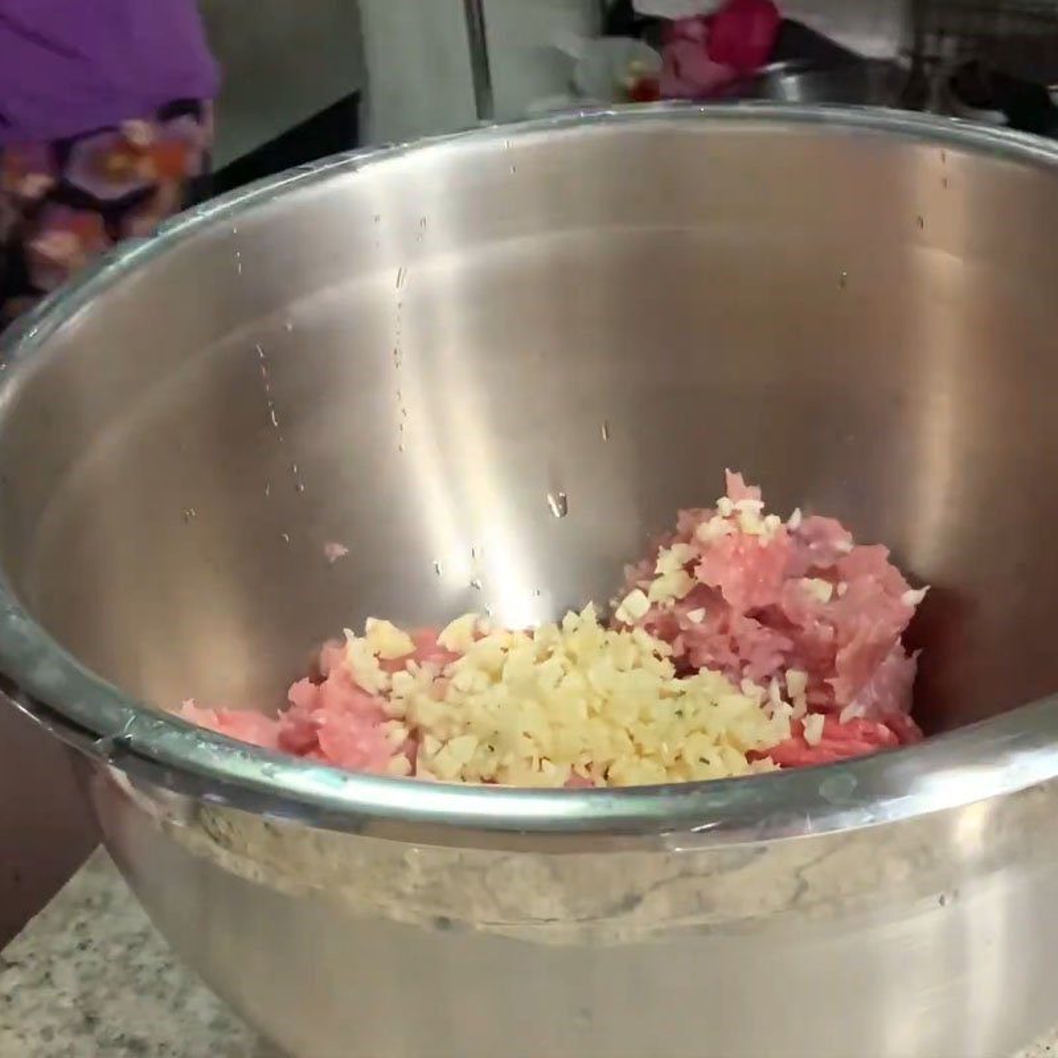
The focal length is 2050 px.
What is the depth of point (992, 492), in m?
0.504
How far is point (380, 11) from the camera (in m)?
0.758
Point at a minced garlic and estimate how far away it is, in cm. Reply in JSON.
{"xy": [581, 710], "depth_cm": 49.0}
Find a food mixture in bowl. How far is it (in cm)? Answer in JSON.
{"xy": [631, 675], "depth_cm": 50.2}
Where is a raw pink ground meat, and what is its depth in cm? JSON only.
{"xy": [721, 638], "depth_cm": 51.5}
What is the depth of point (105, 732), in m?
0.353
